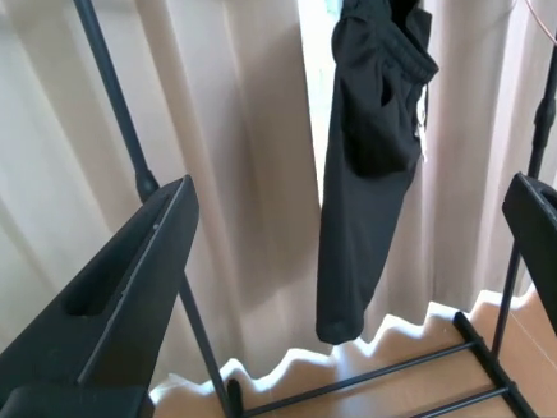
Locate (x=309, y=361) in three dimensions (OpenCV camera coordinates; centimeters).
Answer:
(10.4, 48.7, 133.1)

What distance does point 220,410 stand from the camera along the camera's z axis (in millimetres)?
1254

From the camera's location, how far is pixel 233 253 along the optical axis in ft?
3.535

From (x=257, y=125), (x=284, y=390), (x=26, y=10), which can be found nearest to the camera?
(x=26, y=10)

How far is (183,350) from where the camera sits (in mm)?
1270

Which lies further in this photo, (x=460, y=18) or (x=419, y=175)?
(x=419, y=175)

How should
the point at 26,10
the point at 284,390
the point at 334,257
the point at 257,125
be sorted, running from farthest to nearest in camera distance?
the point at 284,390 > the point at 257,125 > the point at 26,10 > the point at 334,257

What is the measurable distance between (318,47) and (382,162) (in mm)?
373

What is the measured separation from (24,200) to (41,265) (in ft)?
0.597

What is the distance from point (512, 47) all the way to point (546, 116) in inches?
9.41

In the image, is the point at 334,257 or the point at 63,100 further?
the point at 63,100

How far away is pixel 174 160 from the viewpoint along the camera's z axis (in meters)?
0.959

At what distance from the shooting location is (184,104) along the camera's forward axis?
2.892 feet

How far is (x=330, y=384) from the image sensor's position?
1249mm

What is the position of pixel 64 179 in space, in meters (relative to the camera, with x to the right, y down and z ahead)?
(-0.459, -0.064, 0.954)

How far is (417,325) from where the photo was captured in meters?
1.336

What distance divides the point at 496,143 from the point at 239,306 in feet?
2.618

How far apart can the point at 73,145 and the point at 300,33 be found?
0.525 metres

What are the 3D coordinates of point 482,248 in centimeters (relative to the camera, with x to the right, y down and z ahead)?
(61.2, 11.9, 118.9)

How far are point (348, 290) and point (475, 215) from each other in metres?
0.725

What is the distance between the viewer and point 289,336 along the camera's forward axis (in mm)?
1314

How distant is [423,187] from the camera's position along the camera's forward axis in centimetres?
106.6

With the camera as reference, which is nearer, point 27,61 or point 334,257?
point 334,257
